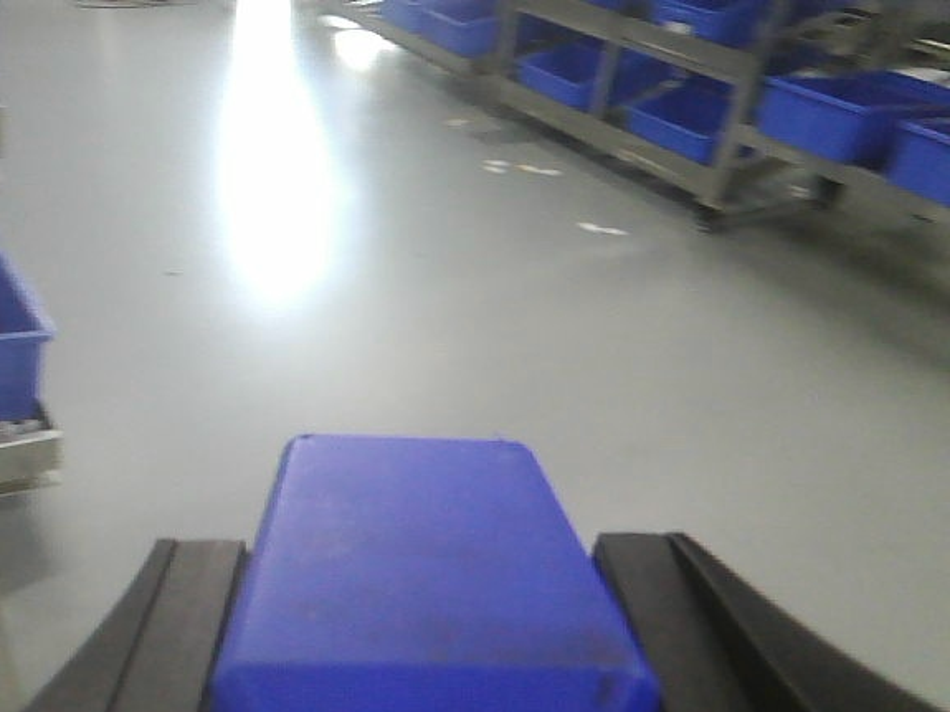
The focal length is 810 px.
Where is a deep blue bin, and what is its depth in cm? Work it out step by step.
Location: (427, 640)
Opposite edges: (232, 614), (620, 614)
Apparent size = 620 - 232 = 388 px
Physical size ~ 4.2 cm
Depth = focal length * physical size / apparent size = 810 * 4.2 / 388 = 8.8 cm
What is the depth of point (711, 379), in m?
2.04
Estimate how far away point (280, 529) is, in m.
0.10
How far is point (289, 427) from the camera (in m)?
1.73
